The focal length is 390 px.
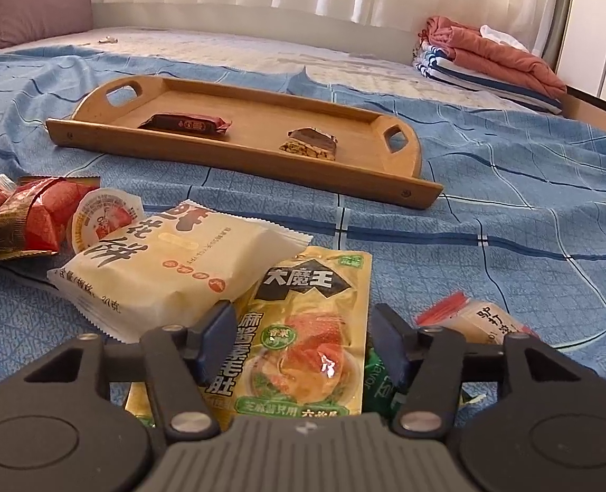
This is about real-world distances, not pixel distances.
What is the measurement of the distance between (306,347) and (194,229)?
0.313 feet

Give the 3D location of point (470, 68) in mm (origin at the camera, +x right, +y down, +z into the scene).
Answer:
(576, -597, 1164)

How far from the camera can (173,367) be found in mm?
77

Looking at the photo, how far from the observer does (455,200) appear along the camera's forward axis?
0.356 metres

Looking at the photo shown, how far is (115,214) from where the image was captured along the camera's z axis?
0.649ft

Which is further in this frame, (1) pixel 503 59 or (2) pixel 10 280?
(1) pixel 503 59

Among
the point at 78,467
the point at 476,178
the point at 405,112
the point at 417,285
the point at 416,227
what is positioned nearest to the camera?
the point at 78,467

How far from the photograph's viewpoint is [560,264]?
28.2cm

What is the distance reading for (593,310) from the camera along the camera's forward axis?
23.0 cm

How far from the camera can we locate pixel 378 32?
148.4 cm

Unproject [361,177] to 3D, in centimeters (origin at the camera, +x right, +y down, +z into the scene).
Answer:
(4.9, -5.6, 32.1)

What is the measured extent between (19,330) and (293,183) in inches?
9.42

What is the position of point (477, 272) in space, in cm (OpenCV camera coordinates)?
(12.2, 2.0, 25.8)

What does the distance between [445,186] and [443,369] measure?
1.116 feet

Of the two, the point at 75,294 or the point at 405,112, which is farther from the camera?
the point at 405,112

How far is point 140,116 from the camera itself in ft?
1.332

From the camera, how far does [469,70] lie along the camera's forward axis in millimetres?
1170

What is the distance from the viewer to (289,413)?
11.3 cm

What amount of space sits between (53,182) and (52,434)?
0.675 ft

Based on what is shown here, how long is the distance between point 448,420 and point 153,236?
0.166 meters

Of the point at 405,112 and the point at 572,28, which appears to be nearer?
the point at 405,112

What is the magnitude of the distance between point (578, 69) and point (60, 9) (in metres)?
2.097

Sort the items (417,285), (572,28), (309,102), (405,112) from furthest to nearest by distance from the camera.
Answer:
(572,28), (405,112), (309,102), (417,285)
